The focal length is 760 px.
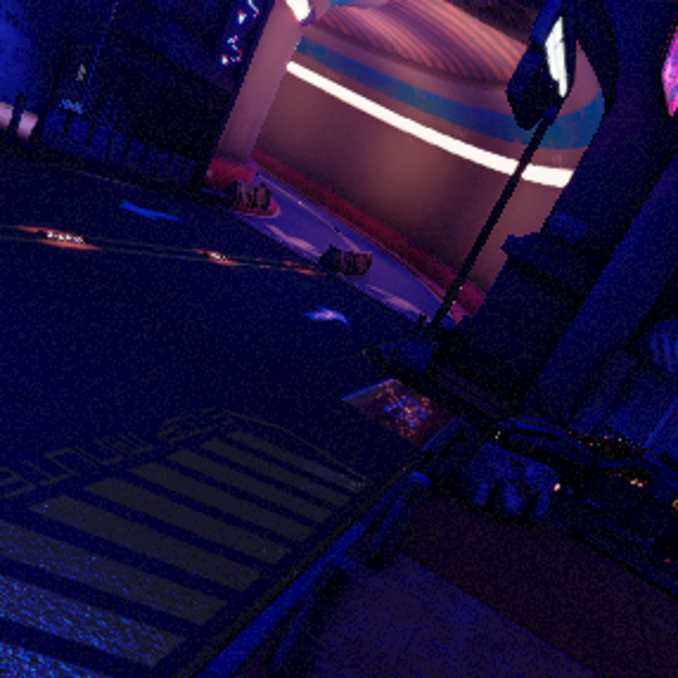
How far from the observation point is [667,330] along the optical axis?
2010 cm

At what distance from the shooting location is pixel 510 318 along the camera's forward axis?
23078 mm

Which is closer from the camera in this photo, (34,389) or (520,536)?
(34,389)

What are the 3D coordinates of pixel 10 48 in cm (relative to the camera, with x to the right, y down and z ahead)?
(-957, -811, 2550)

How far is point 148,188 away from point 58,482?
20.4m

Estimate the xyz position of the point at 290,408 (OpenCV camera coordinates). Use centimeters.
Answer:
(-74, 118, 1203)

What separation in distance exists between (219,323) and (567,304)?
1188 centimetres

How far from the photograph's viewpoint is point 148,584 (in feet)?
19.6

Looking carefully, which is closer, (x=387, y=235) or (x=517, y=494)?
(x=517, y=494)

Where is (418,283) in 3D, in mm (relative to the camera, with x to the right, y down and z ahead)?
(4676, -2783, 45018)

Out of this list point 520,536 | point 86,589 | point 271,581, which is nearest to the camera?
point 86,589

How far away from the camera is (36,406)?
318 inches

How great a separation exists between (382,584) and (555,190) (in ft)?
117

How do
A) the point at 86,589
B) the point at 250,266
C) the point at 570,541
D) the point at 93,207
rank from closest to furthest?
the point at 86,589 → the point at 570,541 → the point at 93,207 → the point at 250,266

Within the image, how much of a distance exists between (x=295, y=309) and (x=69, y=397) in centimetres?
1127

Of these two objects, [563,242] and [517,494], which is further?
[563,242]

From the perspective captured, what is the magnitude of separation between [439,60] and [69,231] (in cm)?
4168

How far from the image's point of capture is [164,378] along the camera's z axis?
1066 centimetres

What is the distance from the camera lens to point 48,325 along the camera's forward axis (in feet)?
34.2

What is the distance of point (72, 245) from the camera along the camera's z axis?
1489 centimetres

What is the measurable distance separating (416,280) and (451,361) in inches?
898

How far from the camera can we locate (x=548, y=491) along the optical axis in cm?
1180

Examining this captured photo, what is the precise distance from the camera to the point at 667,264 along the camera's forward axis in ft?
65.1
